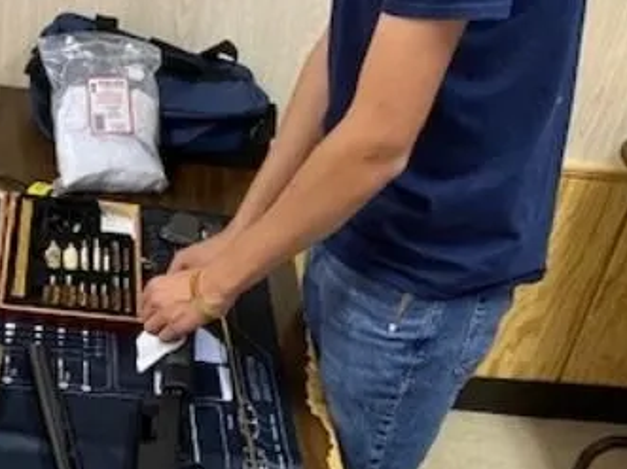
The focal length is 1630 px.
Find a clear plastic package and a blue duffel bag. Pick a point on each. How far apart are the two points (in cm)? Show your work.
Clear plastic package: at (105, 112), depth ≈ 261.8 cm
Blue duffel bag: at (186, 97), depth ≈ 274.7 cm
Gap across the image ≈ 14.5 cm
Depth gap = 274.7 - 261.8 = 12.9 cm
Total distance = √(gap across the image² + depth gap²) = √(14.5² + 12.9²) = 19.4 cm
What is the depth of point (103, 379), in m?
2.159
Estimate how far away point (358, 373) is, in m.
2.198
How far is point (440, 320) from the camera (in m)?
2.146
